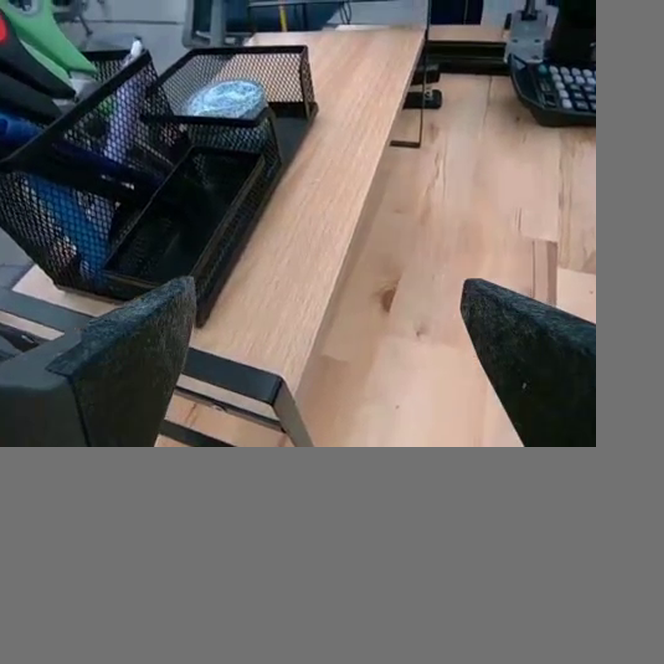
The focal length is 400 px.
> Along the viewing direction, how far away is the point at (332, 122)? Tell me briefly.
32.0 cm, roughly.
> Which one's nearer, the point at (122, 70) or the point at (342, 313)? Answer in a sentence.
It's the point at (122, 70).
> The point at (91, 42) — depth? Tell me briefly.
288.7 cm or so.
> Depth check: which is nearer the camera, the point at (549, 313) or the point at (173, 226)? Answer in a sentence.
It looks like the point at (549, 313) is nearer.
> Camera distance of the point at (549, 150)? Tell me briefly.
47.2 cm, roughly.
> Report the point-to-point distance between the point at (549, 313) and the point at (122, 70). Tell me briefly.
~21.2 cm
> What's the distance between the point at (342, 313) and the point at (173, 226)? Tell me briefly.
Approximately 18.4 cm.
